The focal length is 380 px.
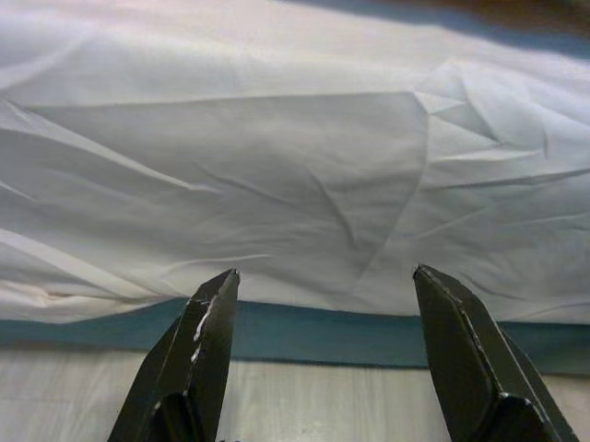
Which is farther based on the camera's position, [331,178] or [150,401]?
[331,178]

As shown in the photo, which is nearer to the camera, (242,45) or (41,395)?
(242,45)

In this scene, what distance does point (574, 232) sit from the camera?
8.12 inches

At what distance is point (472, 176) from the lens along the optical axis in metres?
0.179

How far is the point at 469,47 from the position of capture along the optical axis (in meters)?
0.169

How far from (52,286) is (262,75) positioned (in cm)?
20.9

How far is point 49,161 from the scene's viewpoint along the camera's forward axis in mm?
194

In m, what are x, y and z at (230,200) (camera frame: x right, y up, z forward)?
(-0.037, 0.012, 0.203)

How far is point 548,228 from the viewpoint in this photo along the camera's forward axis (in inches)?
8.08

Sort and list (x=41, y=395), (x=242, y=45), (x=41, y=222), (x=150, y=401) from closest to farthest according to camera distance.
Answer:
(x=150, y=401), (x=242, y=45), (x=41, y=222), (x=41, y=395)

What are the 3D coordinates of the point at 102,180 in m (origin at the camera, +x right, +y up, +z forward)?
(-0.106, 0.022, 0.200)

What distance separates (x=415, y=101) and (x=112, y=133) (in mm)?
144

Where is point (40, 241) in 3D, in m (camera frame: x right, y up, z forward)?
(-0.162, -0.013, 0.231)

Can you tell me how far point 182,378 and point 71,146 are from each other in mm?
164

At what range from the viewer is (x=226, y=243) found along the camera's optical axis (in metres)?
0.228

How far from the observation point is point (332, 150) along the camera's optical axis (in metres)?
0.178

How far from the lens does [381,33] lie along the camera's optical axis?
16.8cm

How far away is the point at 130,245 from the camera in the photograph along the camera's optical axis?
0.762ft

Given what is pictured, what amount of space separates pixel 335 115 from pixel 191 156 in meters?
0.074

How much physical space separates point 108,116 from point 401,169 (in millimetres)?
143

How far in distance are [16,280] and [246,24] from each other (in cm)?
22.8

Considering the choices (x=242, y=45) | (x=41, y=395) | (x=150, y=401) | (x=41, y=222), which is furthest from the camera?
(x=41, y=395)
